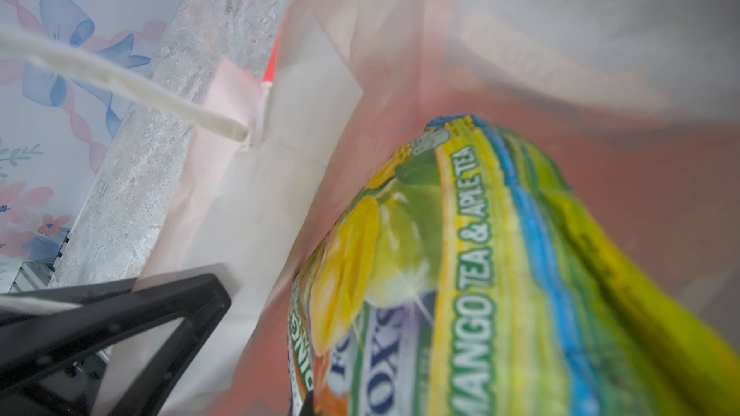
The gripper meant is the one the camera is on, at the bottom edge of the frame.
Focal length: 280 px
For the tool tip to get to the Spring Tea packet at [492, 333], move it 3cm right, 5cm up and 2cm back.
